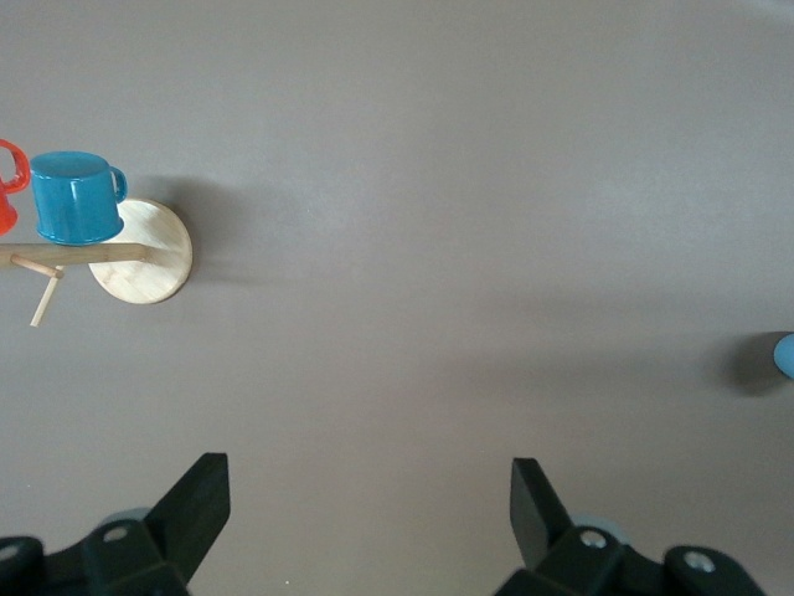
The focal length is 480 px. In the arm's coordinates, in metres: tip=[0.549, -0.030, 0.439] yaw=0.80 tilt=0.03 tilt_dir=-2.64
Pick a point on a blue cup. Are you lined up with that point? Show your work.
Blue cup: at (78, 189)
Going straight down, the gripper lands at: (403, 324)
Gap right in the picture ≈ -0.292 m
Gap up in the picture ≈ 0.151 m
Picture right, in the arm's axes = (cos(yaw), sin(yaw)) = (cos(0.80), sin(0.80)) = (0.697, 0.717)
Picture up, in the arm's axes = (-sin(yaw), cos(yaw)) = (-0.717, 0.697)
Move = gap right × picture right + gap up × picture up = -0.292 × (0.697, 0.717) + 0.151 × (-0.717, 0.697) = (-0.312, -0.104) m
Target = tip + move = (0.549, -0.030) + (-0.312, -0.104) = (0.237, -0.134) m
Distance to move = √((-0.312)² + (-0.104)²) = 0.329 m
Lined up (within 0.02 m)? 0.329 ≥ 0.02, so no
